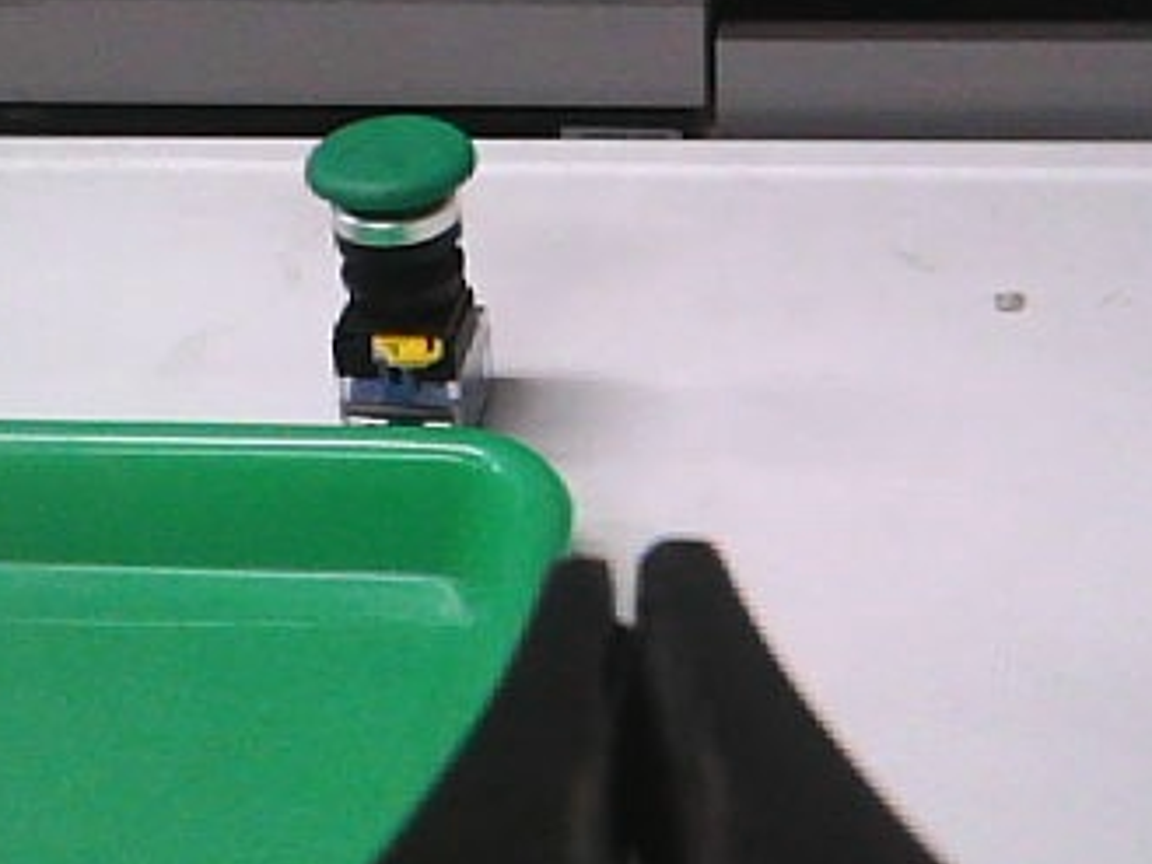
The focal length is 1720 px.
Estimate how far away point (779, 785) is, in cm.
8.2
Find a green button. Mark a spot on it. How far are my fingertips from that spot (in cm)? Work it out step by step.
Where the fingertips would meet: at (659, 684), depth ≈ 11.7 cm
Green button: at (383, 166), depth ≈ 38.2 cm
Forward = object depth - fingertip depth = 38.2 - 11.7 = 26.5 cm
Right of the fingertips ≈ -5.5 cm
Down from the fingertips ≈ -4.2 cm
Distance = sqrt(forward^2 + right^2 + down^2) = sqrt(26.5^2 + (-5.5)^2 + (-4.2)^2) = 27.4 cm
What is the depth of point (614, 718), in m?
0.089
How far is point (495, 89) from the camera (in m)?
0.564
